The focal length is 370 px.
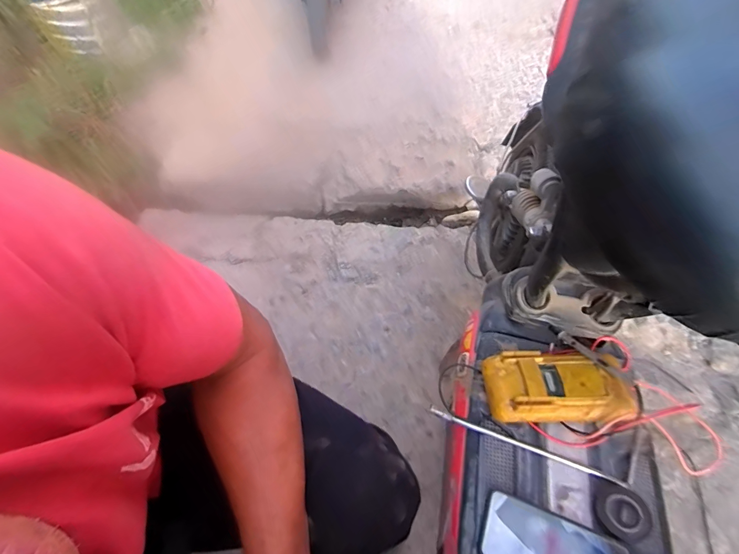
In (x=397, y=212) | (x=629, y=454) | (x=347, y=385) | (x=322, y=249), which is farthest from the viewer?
(x=397, y=212)

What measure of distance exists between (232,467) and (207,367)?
0.322 ft

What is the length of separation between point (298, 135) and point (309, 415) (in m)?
1.157

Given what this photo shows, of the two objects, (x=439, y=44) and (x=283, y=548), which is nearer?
(x=283, y=548)

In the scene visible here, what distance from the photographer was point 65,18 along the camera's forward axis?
1.281 m

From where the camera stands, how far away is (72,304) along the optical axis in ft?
0.538

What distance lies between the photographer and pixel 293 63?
5.013 ft

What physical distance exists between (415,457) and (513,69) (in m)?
1.619

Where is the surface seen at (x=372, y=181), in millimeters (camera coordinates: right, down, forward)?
(10, -330, 1278)

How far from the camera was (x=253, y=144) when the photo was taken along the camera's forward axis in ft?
4.291

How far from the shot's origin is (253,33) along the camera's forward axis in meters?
1.923

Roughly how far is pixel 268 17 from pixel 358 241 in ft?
5.321

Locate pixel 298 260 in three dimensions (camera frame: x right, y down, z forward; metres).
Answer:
(-0.206, -0.048, 1.075)

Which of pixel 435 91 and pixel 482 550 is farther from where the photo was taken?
pixel 435 91

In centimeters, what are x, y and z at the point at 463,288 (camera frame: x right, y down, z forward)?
(27.6, 3.3, 109.3)

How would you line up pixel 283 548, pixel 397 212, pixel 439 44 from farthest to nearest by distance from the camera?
pixel 439 44 → pixel 397 212 → pixel 283 548

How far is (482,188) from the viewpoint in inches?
33.40

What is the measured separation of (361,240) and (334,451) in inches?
31.73

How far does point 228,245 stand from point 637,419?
38.78 inches

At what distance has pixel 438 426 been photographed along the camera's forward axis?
848 millimetres

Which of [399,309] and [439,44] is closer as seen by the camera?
[399,309]

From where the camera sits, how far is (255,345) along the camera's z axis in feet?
1.114

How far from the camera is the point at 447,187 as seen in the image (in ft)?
4.166
